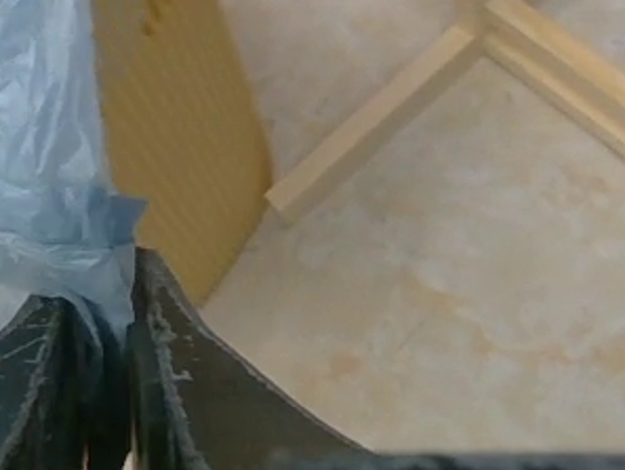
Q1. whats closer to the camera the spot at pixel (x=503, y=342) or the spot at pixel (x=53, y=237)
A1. the spot at pixel (x=53, y=237)

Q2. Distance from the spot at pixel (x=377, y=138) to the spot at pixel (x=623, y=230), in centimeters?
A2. approx. 11.4cm

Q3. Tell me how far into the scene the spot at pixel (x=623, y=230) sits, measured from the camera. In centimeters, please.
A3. approx. 43.1cm

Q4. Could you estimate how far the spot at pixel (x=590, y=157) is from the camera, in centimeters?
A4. approx. 44.4cm

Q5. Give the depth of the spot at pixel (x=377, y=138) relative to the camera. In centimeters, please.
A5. approx. 45.3cm

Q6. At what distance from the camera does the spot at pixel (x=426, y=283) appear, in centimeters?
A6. approx. 43.8cm

